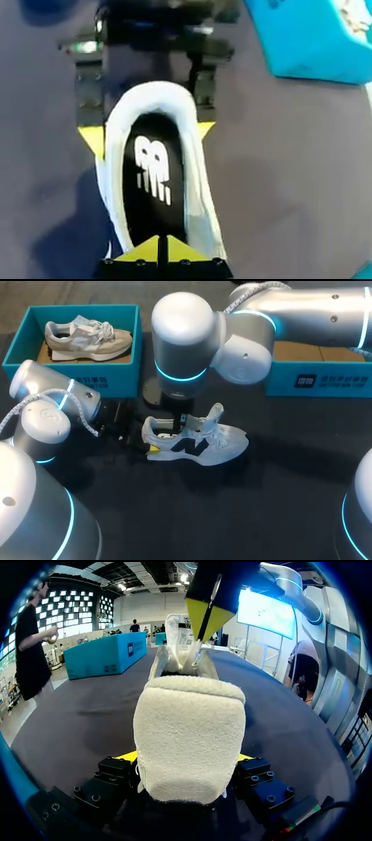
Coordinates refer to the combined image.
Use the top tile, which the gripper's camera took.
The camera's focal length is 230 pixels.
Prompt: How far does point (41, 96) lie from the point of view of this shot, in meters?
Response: Maybe 0.204 meters.

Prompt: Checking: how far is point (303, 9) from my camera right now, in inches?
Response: About 8.4 inches from the camera.

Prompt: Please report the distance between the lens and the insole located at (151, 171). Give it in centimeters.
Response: The camera is 19.5 centimeters from the insole located at (151, 171).

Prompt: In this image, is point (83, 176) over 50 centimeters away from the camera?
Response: no

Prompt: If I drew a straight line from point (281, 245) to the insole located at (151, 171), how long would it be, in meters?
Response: That's roughly 0.217 meters.

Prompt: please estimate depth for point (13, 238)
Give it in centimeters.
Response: Looks like 17.3 centimeters.

